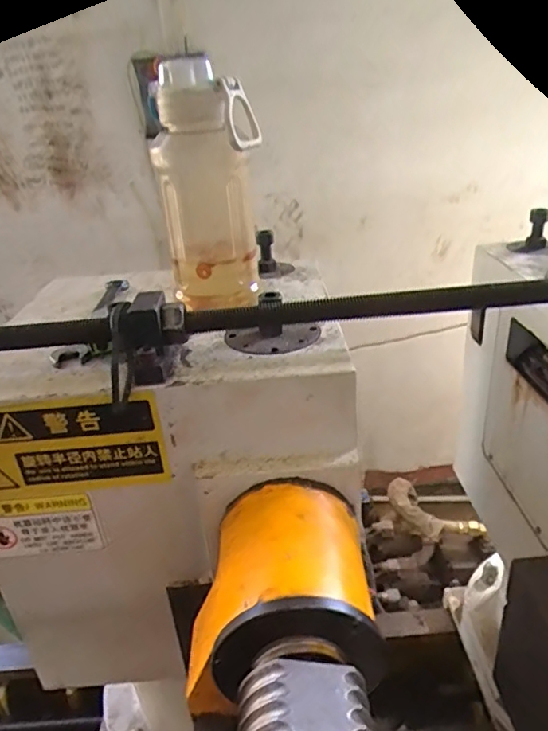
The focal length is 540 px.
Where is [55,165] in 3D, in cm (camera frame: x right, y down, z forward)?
(-57.7, -52.9, 142.0)

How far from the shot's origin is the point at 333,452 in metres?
0.488

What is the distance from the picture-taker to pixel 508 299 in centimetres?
49.0

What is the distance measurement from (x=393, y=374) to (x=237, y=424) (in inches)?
60.99

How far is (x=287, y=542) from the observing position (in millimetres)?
414

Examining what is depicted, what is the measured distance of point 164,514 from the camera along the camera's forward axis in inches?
20.71

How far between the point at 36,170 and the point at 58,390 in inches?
44.99

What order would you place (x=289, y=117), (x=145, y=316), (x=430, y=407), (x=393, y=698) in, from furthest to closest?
(x=430, y=407) → (x=289, y=117) → (x=393, y=698) → (x=145, y=316)

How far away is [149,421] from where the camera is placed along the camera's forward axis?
477 mm

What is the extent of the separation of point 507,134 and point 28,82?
1263mm

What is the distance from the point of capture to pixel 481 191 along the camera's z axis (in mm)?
1592

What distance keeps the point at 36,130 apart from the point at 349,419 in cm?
120.5

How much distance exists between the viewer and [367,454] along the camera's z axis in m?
2.099

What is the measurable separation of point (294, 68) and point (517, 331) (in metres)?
1.050

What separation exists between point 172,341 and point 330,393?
14.8cm

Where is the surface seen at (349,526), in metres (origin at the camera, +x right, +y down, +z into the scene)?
(0.066, 0.141, 0.469)

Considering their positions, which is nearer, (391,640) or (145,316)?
(145,316)

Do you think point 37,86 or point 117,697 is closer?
point 117,697

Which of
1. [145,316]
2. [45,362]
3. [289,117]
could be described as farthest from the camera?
[289,117]

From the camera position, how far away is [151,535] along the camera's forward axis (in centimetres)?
53.8

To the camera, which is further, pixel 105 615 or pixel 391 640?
pixel 391 640

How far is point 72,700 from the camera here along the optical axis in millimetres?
974

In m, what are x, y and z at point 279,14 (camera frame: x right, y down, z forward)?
(0.012, -0.843, 1.293)
